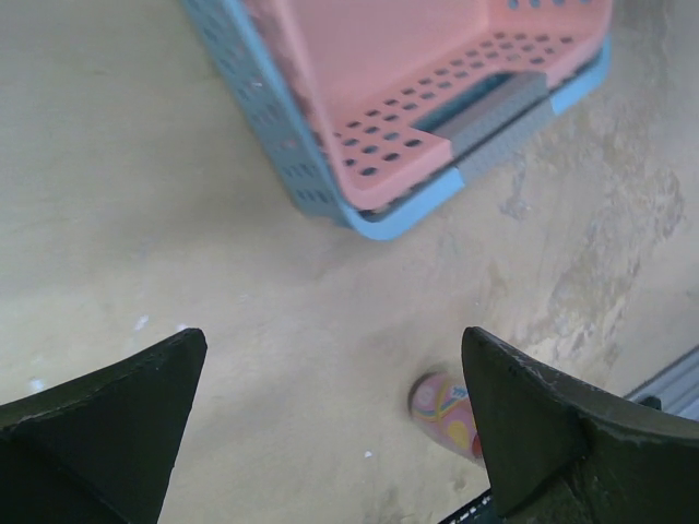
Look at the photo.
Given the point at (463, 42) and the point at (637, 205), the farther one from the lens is the point at (637, 205).
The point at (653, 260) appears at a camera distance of 47.1 cm.
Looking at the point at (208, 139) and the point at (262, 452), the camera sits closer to the point at (208, 139).
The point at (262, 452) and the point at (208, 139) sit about 19.4 cm from each other.
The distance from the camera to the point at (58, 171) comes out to 20.0 cm.
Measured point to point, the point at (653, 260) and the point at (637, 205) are 7.4 cm apart.
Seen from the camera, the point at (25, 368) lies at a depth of 20.4 cm.
